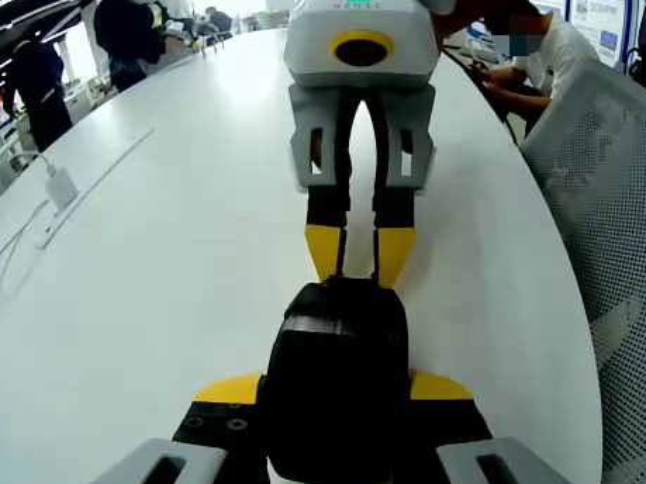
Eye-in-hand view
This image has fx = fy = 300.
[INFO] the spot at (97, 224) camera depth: 0.28 meters.
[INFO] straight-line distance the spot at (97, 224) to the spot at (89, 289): 0.10 meters.
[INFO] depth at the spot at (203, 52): 1.05 meters.
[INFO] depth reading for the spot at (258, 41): 1.12 meters.
